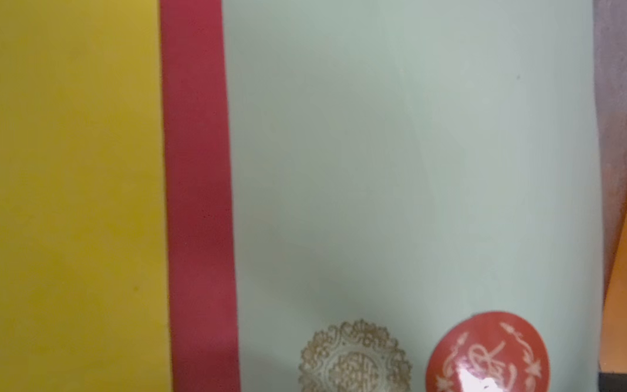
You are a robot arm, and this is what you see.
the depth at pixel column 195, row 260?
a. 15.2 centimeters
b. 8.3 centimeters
b
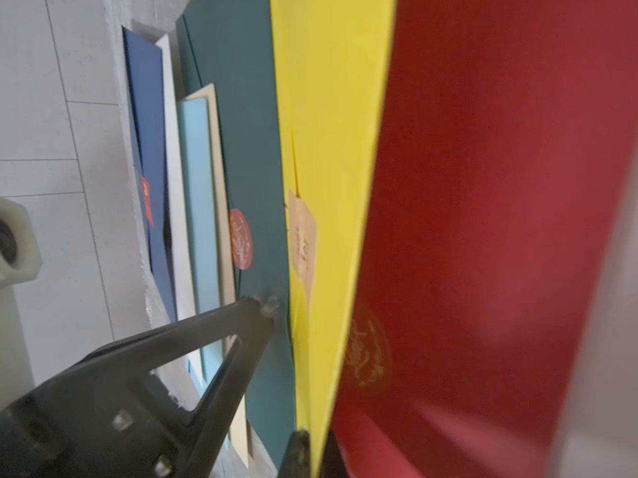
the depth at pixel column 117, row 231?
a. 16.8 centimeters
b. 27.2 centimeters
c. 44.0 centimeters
c
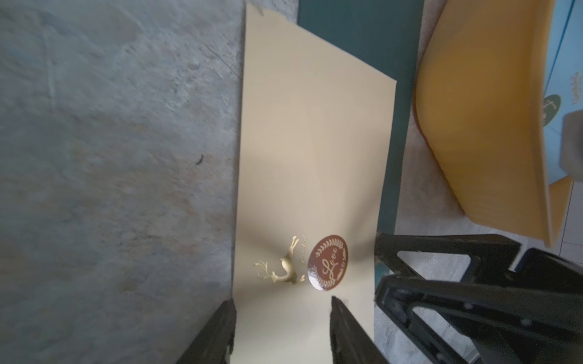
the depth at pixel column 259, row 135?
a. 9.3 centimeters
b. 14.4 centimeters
a
